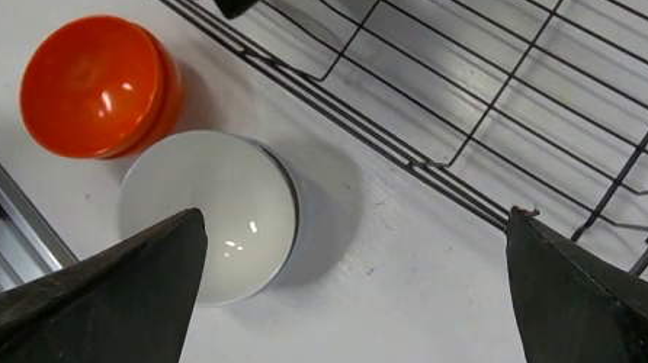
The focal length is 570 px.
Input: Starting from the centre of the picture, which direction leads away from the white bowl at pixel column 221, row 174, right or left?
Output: right
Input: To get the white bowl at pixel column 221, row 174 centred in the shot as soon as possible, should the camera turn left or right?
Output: left
